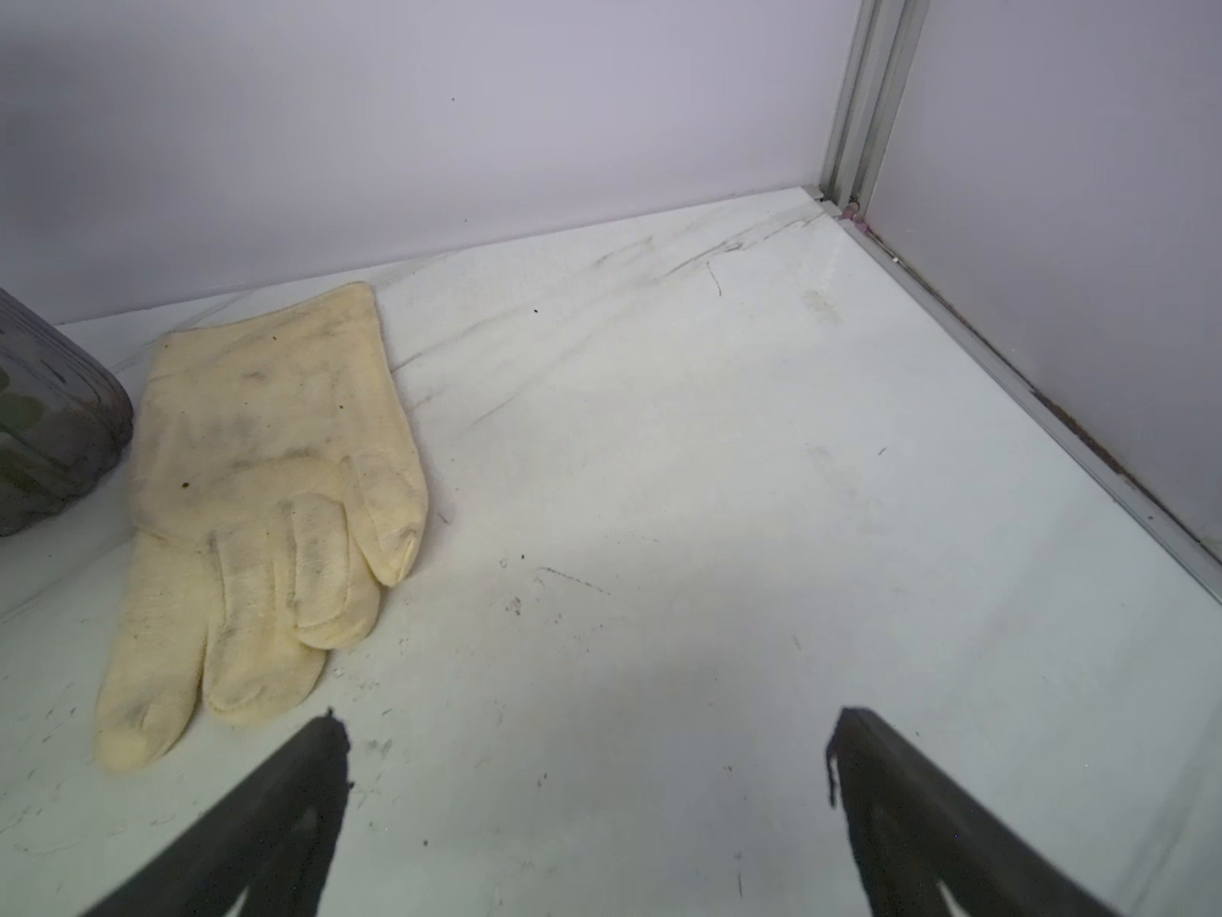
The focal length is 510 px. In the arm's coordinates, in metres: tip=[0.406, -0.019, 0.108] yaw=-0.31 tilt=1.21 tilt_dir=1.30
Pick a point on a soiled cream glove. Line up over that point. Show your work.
Soiled cream glove: at (279, 501)
Going straight down, the gripper lands at: (608, 833)
Gap right in the picture ≈ -0.150 m
Gap up in the picture ≈ 0.117 m
Picture right, in the arm's axes = (cos(yaw), sin(yaw)) = (cos(-0.31), sin(-0.31)) = (0.952, -0.305)
Picture up, in the arm's axes = (-sin(yaw), cos(yaw)) = (0.305, 0.952)
Move = gap right × picture right + gap up × picture up = -0.150 × (0.952, -0.305) + 0.117 × (0.305, 0.952) = (-0.107, 0.157) m
New position = tip + move = (0.406, -0.019) + (-0.107, 0.157) = (0.299, 0.138) m
Distance to move = √((-0.107)² + 0.157²) = 0.190 m
Lined up to begin with (within 0.02 m)? 0.190 ≥ 0.02, so no
